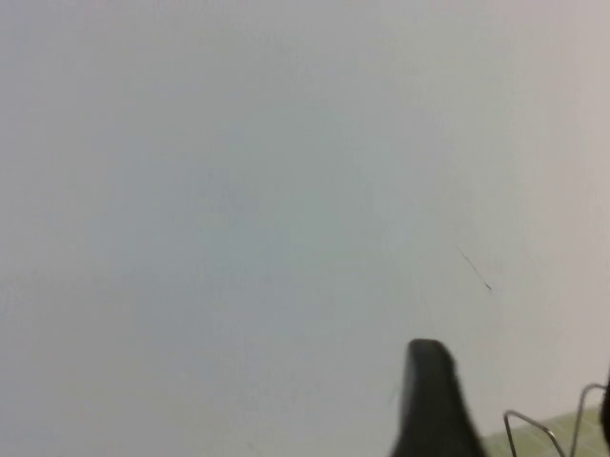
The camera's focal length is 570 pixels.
[INFO] proximity winner the spot at (226,345) vs the spot at (477,363): spot at (226,345)
[INFO] the spot at (312,428) z distance from camera (cm): 57
[INFO] distance from camera to the spot at (510,195) (cm): 62
[INFO] sensor-to-spot at (172,128) distance (cm): 45
[INFO] 3D dist the spot at (543,297) to the spot at (172,128) (cm): 47
